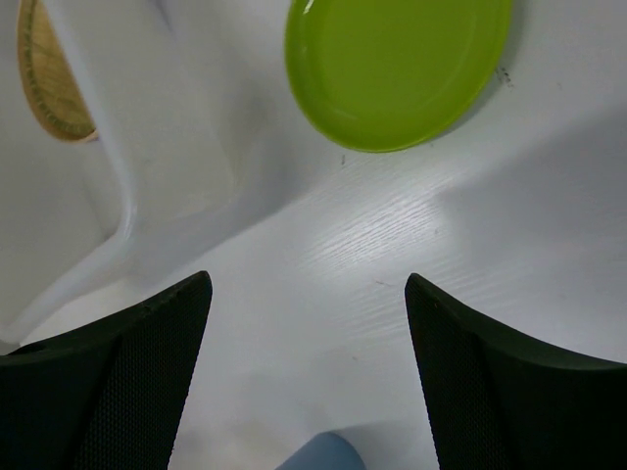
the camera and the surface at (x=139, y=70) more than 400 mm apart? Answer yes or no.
No

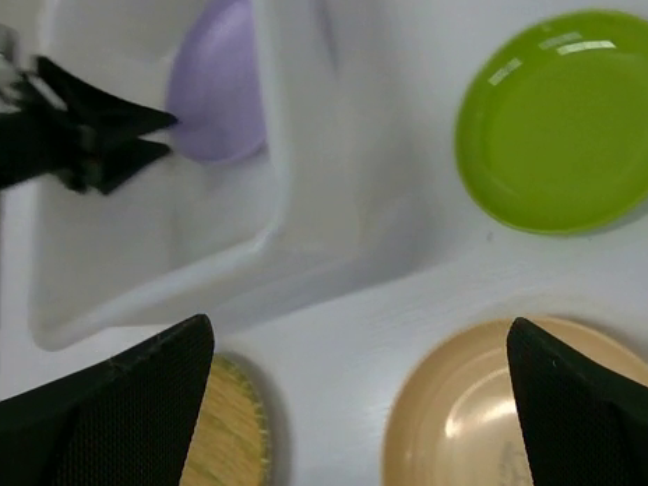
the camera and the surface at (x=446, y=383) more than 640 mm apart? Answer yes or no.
No

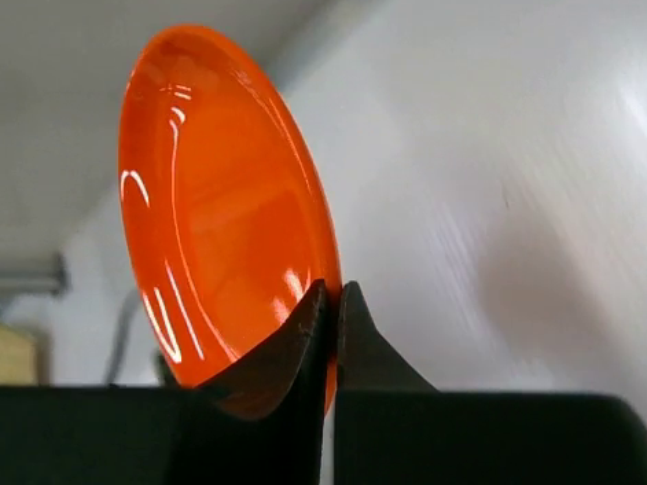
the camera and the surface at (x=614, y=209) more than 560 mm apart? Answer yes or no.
No

